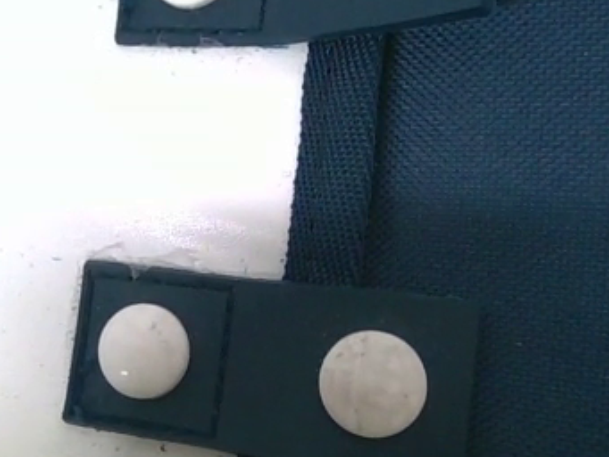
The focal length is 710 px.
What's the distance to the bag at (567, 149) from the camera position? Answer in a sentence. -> That's 103 mm.
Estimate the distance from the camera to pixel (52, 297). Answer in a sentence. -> The camera is 104 mm from pixel (52, 297).
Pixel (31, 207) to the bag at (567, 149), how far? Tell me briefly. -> About 79 mm, straight-line.
